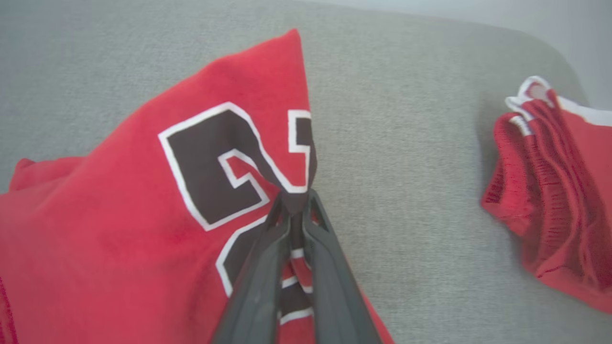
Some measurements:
Is pixel column 486, row 89 in front of pixel column 427, row 231, as seen from the camera? Write 1 for yes and 0 for no.
=> 0
Is pixel column 521, row 308 in front of pixel column 482, row 164, as seen from the camera? Write 1 for yes and 0 for no.
=> 1
Is pixel column 134, row 100 in front of pixel column 398, row 284, as seen from the camera? Write 1 for yes and 0 for no.
=> 0
Please tell me the depth of pixel column 87, row 105 as seen from the camera. Use a full sentence.
=> The picture puts pixel column 87, row 105 at a depth of 17.8 cm.
What distance is there between pixel column 482, row 164 and pixel column 87, row 105? Use a full sentence.
=> Measured point to point, pixel column 482, row 164 and pixel column 87, row 105 are 32.0 cm apart.
